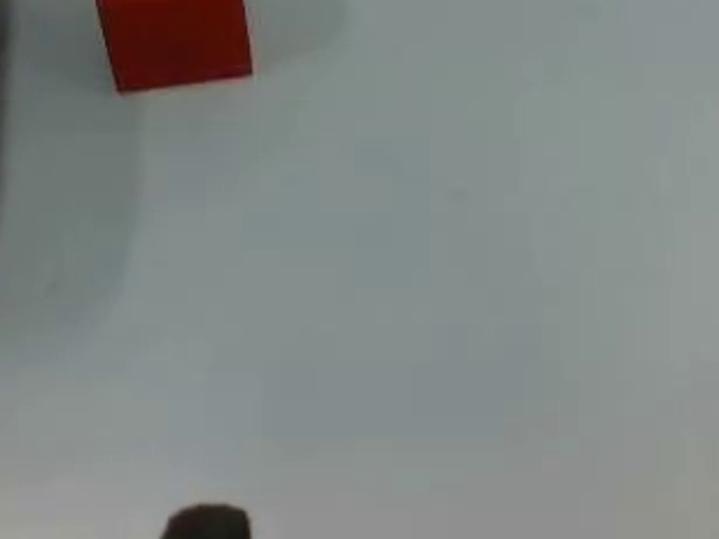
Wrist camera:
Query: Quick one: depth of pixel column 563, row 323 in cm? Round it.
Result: 45cm
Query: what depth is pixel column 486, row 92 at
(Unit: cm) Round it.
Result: 50cm
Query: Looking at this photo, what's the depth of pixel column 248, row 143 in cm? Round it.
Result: 49cm
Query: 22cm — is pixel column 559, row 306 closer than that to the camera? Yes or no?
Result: no
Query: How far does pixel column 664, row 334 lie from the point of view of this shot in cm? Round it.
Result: 45cm
